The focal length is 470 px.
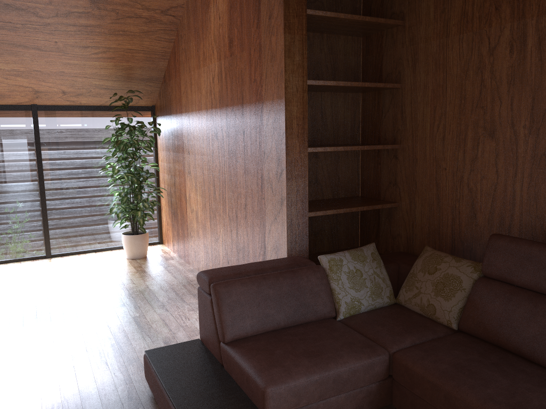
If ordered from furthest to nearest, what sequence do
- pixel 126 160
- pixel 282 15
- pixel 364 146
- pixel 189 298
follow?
pixel 126 160, pixel 189 298, pixel 364 146, pixel 282 15

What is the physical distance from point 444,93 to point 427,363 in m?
1.52

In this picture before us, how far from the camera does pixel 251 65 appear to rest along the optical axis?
9.63ft

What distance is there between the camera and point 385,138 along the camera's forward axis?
3.15 meters

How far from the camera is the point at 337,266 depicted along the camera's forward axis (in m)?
2.50

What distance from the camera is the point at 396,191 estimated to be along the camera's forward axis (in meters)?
3.11

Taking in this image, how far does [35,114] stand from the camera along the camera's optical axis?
466 centimetres

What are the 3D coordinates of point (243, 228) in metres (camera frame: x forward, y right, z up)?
(3.28, -0.26, -0.15)

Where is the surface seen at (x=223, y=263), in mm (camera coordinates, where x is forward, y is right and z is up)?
(3712, -452, -445)

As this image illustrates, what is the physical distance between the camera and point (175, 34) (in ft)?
14.0

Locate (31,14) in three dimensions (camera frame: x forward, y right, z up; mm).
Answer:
(3656, -1926, 1495)

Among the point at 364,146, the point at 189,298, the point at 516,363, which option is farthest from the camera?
the point at 189,298

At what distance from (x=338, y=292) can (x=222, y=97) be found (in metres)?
1.72

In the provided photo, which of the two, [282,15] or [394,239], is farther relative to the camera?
[394,239]

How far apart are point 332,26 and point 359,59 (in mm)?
447

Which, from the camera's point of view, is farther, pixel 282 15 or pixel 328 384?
pixel 282 15

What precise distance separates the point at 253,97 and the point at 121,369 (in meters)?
1.75

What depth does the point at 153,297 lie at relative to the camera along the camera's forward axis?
366 centimetres

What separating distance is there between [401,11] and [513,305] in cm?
188

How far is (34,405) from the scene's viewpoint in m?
2.23

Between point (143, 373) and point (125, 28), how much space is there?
9.58 ft

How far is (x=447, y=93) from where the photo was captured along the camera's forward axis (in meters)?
2.66

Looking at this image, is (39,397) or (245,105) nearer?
(39,397)
